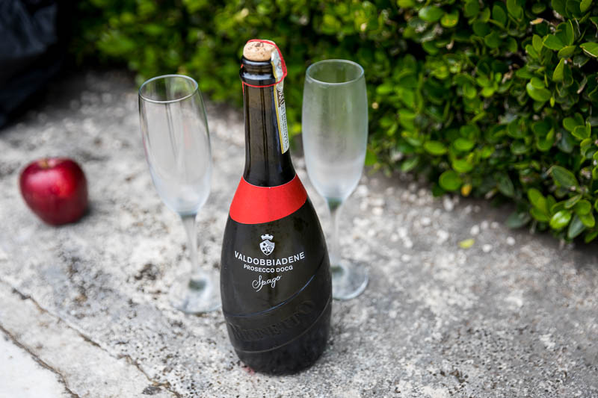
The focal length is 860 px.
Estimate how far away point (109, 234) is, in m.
0.952
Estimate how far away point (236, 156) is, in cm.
108.9
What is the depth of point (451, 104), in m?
0.906
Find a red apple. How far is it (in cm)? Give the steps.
Position in the image: (54, 190)
Endpoints: (28, 164), (81, 215)
Size in pixels = sqrt((81 - 28)^2 + (215 - 164)^2) = 74 px
True size: about 8.1 cm
Depth = focal length * true size / size in pixels = 860 * 8.1 / 74 = 94.1 cm
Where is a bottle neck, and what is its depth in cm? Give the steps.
Position in the image: (262, 129)
Endpoints: (255, 62), (270, 186)
Size in pixels = sqrt((270 - 255)^2 + (186 - 62)^2) = 125 px
True size: about 9.8 cm
Depth = focal length * true size / size in pixels = 860 * 9.8 / 125 = 67.4 cm
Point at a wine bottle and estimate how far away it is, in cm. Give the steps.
Position in the image: (272, 237)
Endpoints: (261, 40), (281, 372)
Size in pixels = sqrt((281 - 261)^2 + (372 - 40)^2) = 333 px
True size: about 27.5 cm
Depth = focal length * true size / size in pixels = 860 * 27.5 / 333 = 71.0 cm
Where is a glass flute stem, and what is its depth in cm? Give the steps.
Position in the image: (192, 248)
Endpoints: (188, 214), (196, 281)
Size in pixels = sqrt((196 - 188)^2 + (281 - 214)^2) = 67 px
True size: about 6.5 cm
Depth = focal length * true size / size in pixels = 860 * 6.5 / 67 = 83.4 cm
